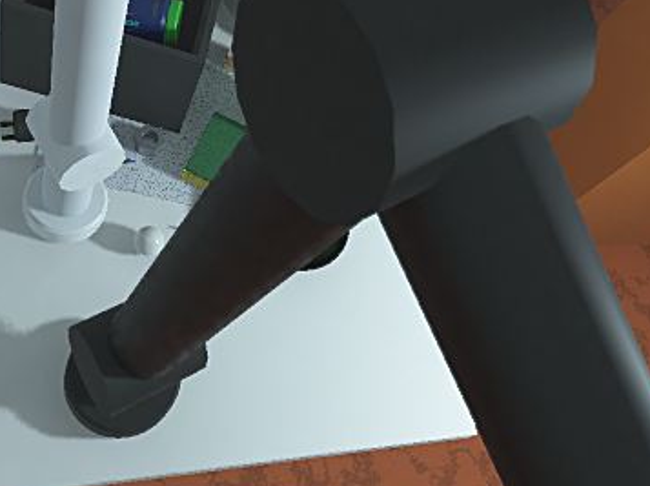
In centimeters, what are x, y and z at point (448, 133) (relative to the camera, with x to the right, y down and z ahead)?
(4.4, -3.9, 27.4)

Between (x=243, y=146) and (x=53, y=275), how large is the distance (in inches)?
25.32

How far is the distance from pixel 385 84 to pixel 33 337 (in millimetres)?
783

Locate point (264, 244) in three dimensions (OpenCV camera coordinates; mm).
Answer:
(-33, 1, 420)

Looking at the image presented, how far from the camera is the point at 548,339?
308 millimetres

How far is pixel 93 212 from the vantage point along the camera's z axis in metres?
0.972

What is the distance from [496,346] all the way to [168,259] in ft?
0.957

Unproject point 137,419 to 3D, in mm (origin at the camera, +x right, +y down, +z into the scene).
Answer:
(-215, 201, 893)

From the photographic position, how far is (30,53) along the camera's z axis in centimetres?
97.3

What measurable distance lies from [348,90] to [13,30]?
809 millimetres

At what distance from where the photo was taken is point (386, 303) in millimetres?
1116

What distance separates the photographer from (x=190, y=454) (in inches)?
36.77

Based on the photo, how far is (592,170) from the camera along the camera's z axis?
6.882 ft

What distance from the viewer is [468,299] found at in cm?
31.0

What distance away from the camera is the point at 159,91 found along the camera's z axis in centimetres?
102.0

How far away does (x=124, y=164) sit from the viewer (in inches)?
41.47
